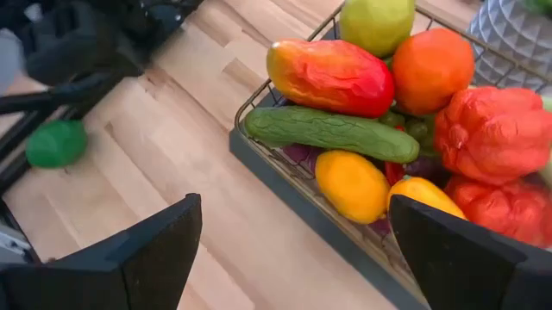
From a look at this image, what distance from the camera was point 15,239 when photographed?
1.387 feet

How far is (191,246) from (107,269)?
1.55 inches

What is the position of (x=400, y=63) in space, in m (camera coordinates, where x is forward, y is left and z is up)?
(0.244, -0.112, 0.083)

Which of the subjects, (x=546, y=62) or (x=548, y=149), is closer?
(x=548, y=149)

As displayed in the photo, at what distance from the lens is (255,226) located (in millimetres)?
376

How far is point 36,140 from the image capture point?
40.0cm

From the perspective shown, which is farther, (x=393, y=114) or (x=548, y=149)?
(x=393, y=114)

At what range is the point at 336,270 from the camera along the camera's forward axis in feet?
1.133

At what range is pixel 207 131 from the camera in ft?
1.396

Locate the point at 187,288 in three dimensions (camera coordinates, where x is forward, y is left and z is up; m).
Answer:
(0.371, 0.114, -0.174)

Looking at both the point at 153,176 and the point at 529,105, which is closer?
the point at 529,105

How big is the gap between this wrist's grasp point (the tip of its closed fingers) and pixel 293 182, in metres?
0.271

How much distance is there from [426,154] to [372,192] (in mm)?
92

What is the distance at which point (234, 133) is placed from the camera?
16.42 inches

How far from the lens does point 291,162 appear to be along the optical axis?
15.17 inches

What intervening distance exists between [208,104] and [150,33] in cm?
16.6

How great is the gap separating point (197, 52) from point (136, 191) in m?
0.246

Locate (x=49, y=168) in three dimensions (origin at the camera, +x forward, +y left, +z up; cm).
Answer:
(41.7, 33.6, -1.6)

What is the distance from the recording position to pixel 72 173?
448 mm

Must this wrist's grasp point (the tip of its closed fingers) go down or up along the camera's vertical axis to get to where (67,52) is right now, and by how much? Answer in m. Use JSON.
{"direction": "up", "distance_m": 0.085}

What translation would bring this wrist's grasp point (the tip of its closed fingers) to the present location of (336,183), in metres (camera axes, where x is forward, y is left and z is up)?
(0.136, -0.045, -0.004)

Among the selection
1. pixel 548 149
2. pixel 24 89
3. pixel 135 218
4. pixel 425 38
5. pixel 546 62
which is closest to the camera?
pixel 548 149

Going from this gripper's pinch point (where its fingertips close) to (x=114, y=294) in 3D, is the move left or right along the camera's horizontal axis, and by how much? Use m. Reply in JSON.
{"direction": "left", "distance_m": 0.042}

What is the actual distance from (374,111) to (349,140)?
0.110 ft

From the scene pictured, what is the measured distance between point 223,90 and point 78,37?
0.906 ft

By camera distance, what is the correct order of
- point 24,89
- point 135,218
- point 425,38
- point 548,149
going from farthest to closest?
point 24,89 > point 135,218 > point 425,38 > point 548,149

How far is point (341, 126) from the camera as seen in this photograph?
0.807 feet
